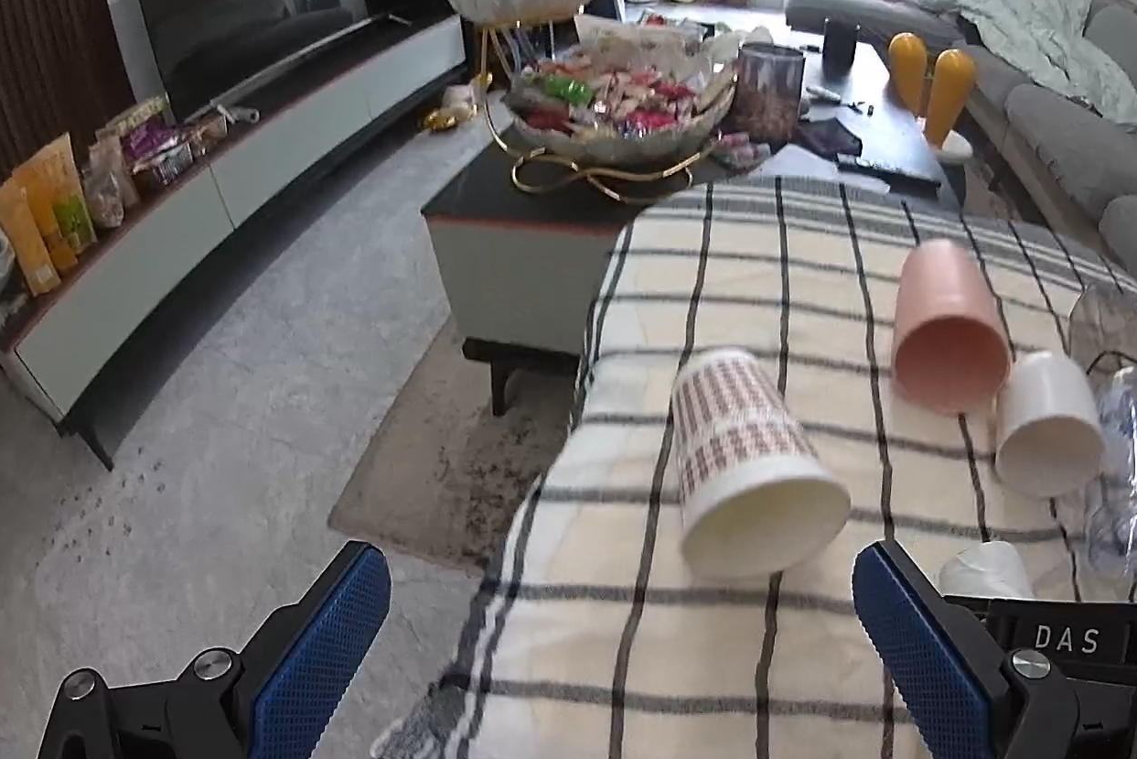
> the white cup seen at (1047,438) vs the pink cup seen at (948,333), which is further away
Tell me briefly.
The pink cup is further.
> Depth check: which is nearer the camera, the tiered snack bowl or the checked paper cup seen at (746,460)? Tell me briefly.
The checked paper cup is the nearer one.
> Checking: how far is the TV cabinet from my camera right now? A rough figure will do. Tell me briefly.
I'd estimate 103 cm.
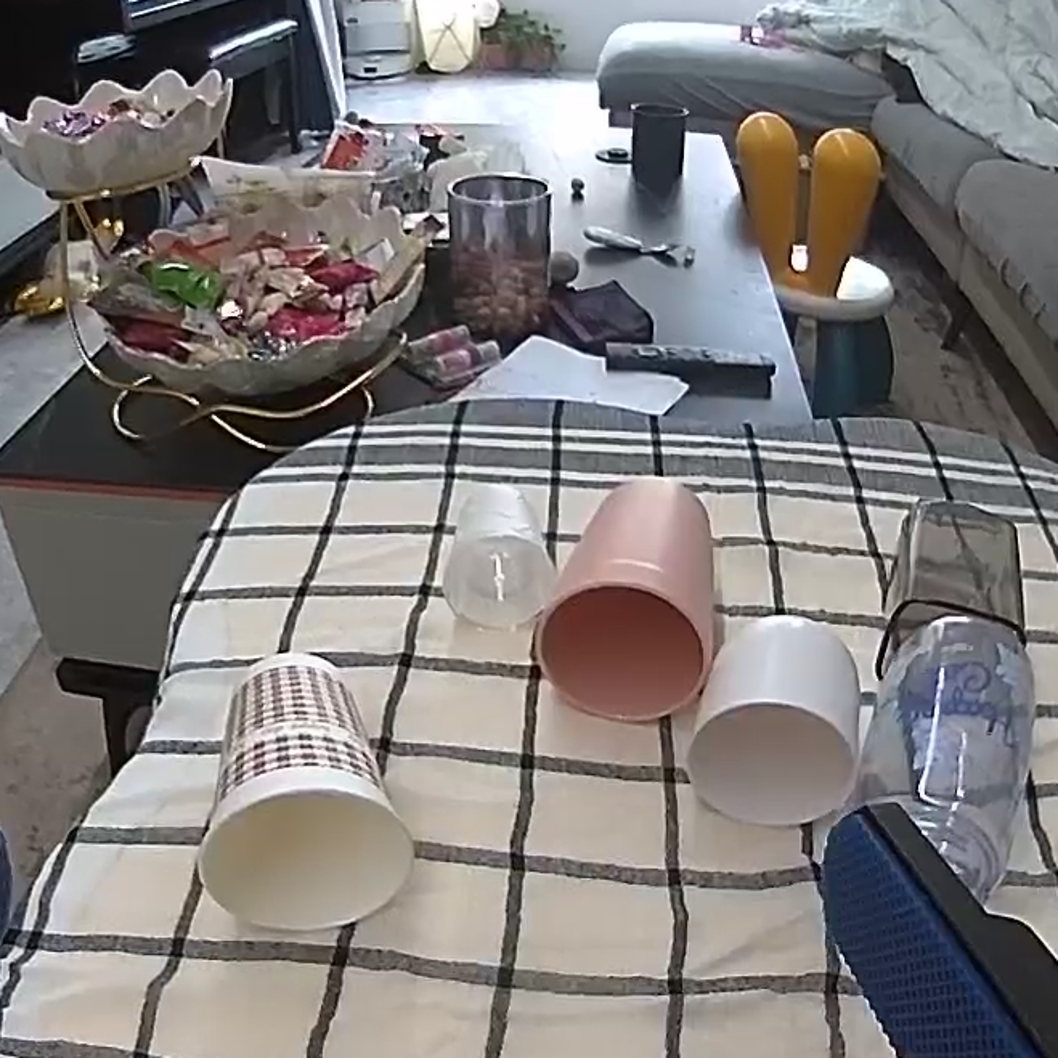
> the white cup seen at (781,716) vs the tiered snack bowl, which is further away
Tell me briefly.
The tiered snack bowl is further.
> Depth check: which is nearer the camera, the pink cup seen at (634,601) or the checked tablecloth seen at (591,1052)? Tell me briefly.
The checked tablecloth is the nearer one.
> Checking: how far is the dark coffee table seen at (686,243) from my camera right now? A rough figure will do. Tell me briefly.
I'd estimate 116 cm.
